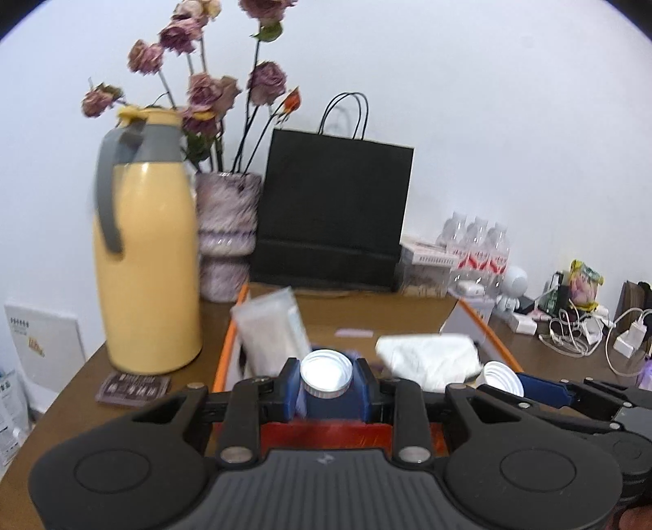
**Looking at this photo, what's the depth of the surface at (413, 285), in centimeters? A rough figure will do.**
56 cm

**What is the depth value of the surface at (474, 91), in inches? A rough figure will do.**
21 in

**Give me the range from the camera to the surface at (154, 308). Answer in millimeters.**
302 mm

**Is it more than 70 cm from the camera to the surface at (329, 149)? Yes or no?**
No

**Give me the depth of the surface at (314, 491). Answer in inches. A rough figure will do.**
2 in

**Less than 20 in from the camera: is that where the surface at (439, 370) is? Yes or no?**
Yes

